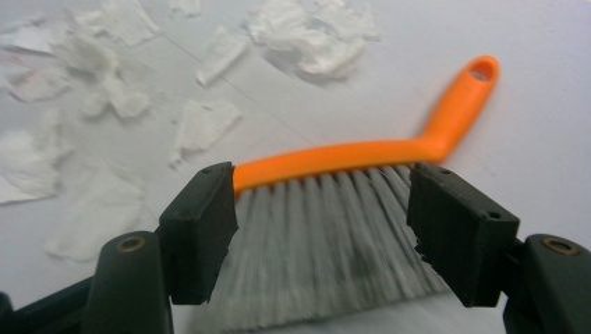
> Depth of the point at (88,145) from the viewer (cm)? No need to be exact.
18
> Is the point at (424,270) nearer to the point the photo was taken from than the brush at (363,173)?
yes
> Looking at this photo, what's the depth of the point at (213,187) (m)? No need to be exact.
0.08
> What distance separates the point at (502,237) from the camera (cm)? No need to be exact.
7
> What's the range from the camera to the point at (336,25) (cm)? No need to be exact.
24
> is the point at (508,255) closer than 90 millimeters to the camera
yes
